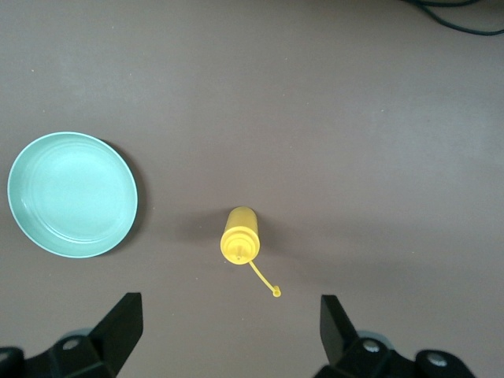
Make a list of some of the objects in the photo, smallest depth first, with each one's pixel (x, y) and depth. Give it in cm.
- yellow squeeze bottle: [240, 241]; 35.4 cm
- turquoise plate: [71, 194]; 48.5 cm

